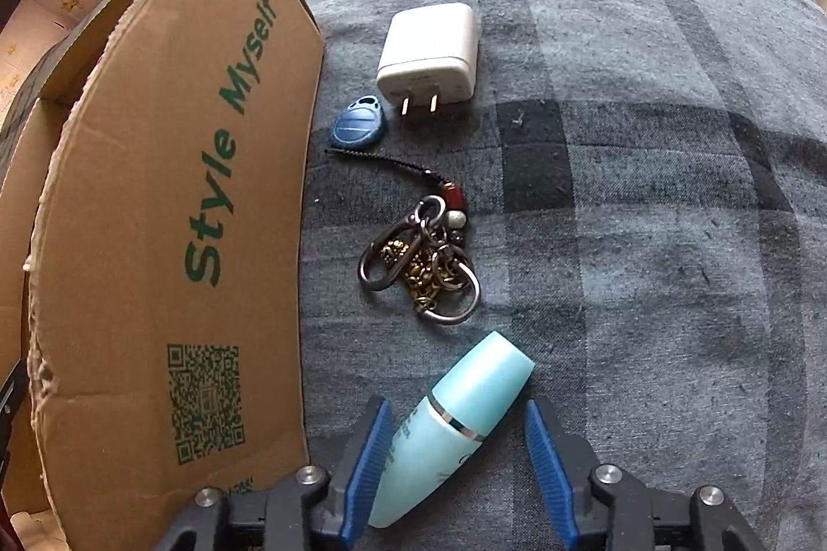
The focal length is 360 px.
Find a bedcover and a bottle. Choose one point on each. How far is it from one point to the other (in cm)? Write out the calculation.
Bedcover: pixel (672, 235), depth ≈ 12.2 cm
Bottle: pixel (449, 434), depth ≈ 11.1 cm
Difference in the image plane ≈ 11.1 cm
Depth difference = 12.2 - 11.1 = 1.1 cm
Distance = √(difference in the image plane² + depth difference²) = √(11.1² + 1.1²) = 11.2 cm
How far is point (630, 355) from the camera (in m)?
0.123
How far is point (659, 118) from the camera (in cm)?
12.7
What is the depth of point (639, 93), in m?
0.128
